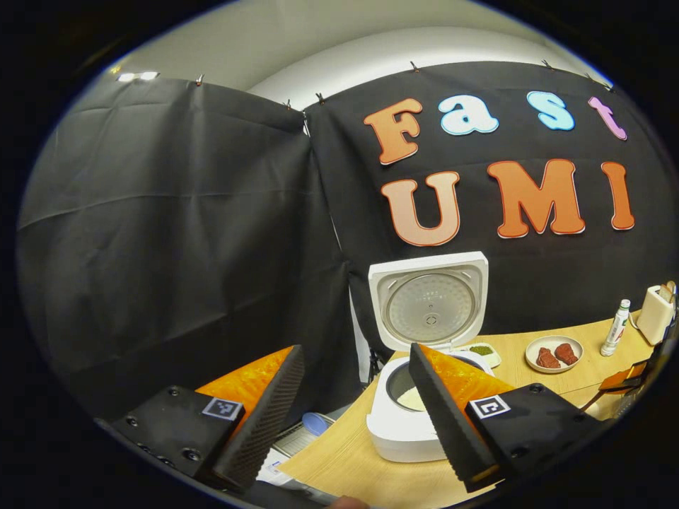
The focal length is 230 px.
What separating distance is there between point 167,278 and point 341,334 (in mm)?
858

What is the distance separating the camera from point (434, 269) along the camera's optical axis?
398 millimetres

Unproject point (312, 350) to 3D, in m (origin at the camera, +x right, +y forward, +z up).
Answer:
(-0.124, 0.897, -0.476)

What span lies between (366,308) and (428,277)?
77.2 cm

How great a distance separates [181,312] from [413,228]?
883mm

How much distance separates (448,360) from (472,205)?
78.9 cm

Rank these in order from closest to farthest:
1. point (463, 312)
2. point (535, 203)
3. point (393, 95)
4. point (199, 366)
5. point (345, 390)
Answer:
point (463, 312) → point (199, 366) → point (535, 203) → point (393, 95) → point (345, 390)

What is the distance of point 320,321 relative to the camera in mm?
955

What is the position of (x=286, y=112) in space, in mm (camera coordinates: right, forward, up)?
(-306, 996, 888)

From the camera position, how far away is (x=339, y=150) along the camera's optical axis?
41.02 inches

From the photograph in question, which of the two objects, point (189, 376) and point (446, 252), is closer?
point (189, 376)

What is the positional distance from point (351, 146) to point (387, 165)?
253mm

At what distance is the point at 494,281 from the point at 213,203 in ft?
3.37

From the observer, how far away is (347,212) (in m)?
1.08

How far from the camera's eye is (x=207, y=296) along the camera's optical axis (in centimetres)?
54.4

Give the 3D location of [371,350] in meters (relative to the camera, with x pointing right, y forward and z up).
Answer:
(0.180, 1.190, -0.635)

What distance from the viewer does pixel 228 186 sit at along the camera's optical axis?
669mm

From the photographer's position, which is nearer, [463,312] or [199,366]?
[463,312]

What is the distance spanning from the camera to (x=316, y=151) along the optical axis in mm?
1126

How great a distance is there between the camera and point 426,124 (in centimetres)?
74.5

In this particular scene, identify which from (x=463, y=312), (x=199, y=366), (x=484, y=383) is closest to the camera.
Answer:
(x=484, y=383)

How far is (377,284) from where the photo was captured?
1.454ft

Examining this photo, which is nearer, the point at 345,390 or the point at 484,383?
the point at 484,383
